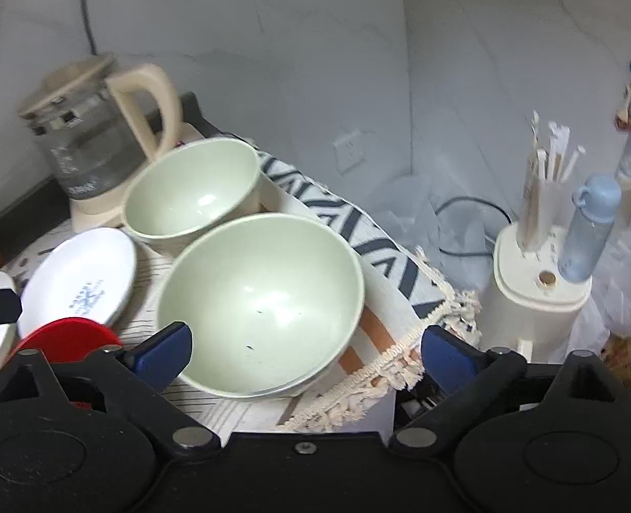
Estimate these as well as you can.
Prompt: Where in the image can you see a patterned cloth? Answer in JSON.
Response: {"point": [397, 266]}

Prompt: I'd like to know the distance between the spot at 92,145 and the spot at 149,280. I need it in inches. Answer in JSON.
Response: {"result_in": 7.1}

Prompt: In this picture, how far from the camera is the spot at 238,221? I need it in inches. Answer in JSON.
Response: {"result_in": 12.4}

